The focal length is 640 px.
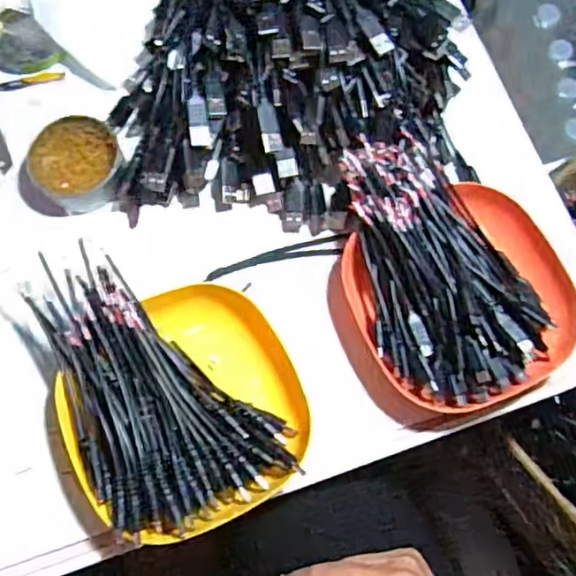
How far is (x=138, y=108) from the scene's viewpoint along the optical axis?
459 millimetres

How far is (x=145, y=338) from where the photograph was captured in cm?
39.6

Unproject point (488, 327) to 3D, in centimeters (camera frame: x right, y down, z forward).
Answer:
(12.0, 2.2, 38.3)

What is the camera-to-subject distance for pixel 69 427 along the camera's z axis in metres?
0.385

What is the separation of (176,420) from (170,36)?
0.263 m

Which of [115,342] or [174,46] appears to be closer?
[115,342]

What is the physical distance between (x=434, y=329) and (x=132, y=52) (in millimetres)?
308

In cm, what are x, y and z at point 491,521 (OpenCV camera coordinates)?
(21.3, 24.2, 67.8)

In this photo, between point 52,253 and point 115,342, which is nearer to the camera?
point 115,342

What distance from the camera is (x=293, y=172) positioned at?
43.4 centimetres

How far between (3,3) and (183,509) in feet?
1.328

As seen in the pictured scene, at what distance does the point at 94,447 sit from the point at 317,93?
261 mm

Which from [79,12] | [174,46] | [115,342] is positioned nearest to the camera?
[115,342]

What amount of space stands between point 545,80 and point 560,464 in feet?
1.660

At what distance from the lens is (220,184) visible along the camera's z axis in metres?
0.444

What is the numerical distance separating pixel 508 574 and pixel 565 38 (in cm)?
64.7

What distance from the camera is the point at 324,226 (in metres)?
0.453

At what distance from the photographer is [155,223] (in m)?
0.455

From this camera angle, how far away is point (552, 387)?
1.337 ft

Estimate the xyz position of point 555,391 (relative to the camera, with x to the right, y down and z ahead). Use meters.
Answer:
(0.170, 0.065, 0.409)

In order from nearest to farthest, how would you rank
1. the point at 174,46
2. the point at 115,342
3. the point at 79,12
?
the point at 115,342 → the point at 174,46 → the point at 79,12

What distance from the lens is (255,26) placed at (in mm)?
410
